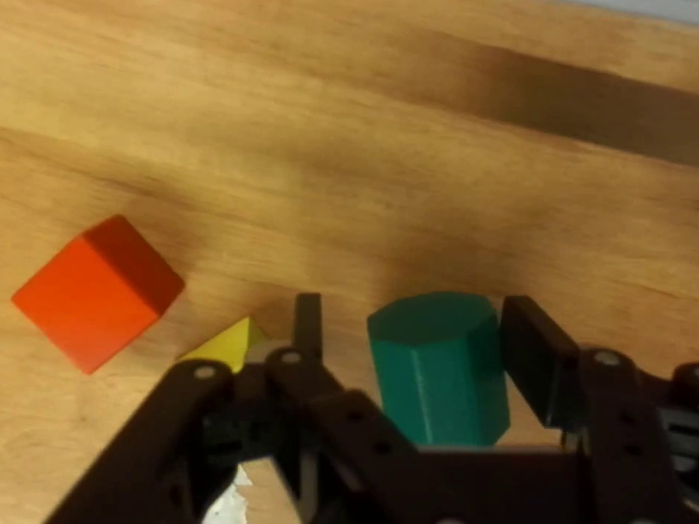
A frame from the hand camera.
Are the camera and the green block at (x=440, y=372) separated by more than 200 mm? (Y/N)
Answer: N
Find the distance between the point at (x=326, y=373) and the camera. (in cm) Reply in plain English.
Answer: From the viewpoint of this photo, the point at (x=326, y=373) is 11.8 cm away.
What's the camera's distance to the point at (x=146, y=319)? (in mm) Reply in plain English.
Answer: The estimated depth of the point at (x=146, y=319) from the camera is 154 mm.
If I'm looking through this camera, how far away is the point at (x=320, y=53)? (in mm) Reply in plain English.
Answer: The point at (x=320, y=53) appears at a camera distance of 162 mm.
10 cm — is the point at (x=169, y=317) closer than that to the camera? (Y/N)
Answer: N
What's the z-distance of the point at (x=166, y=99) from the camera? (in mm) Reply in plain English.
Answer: The camera sees the point at (x=166, y=99) at a depth of 165 mm.
